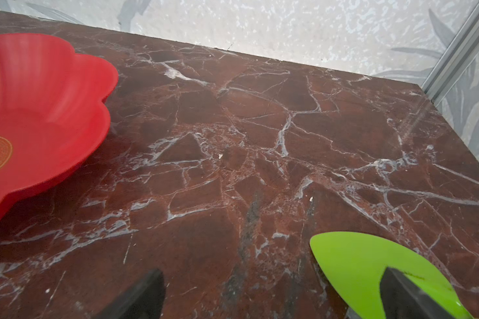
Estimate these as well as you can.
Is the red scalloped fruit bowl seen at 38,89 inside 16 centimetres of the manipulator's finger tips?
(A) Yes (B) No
(B) No
